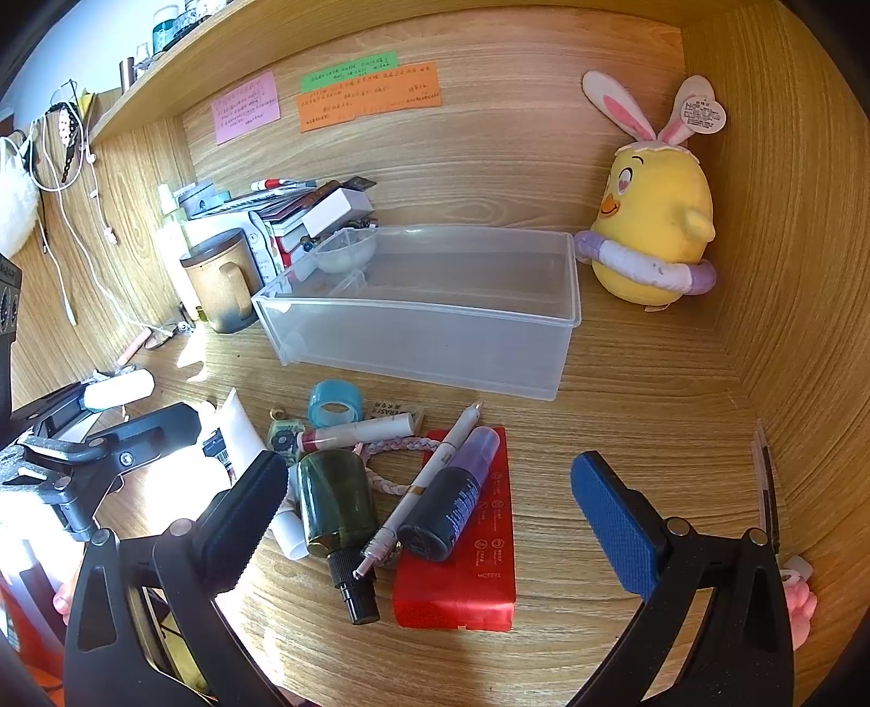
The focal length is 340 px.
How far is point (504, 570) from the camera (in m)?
0.129
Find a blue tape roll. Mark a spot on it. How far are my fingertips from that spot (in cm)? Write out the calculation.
Where the fingertips would meet: at (431, 454), depth ≈ 12.9 cm
Blue tape roll: at (333, 391), depth ≈ 22.4 cm
Ahead = object depth - fingertip depth = 22.4 - 12.9 = 9.5 cm
Right of the fingertips ≈ -6.7 cm
Down from the fingertips ≈ -1.6 cm
Total distance = sqrt(ahead^2 + right^2 + down^2) = sqrt(9.5^2 + (-6.7)^2 + (-1.6)^2) = 11.7 cm
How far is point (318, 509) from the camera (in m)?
0.152
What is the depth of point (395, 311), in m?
0.225
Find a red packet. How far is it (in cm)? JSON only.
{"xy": [469, 590], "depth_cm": 12.3}
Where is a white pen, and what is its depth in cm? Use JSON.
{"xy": [379, 548], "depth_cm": 14.0}
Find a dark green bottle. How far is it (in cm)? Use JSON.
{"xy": [340, 519], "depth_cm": 14.9}
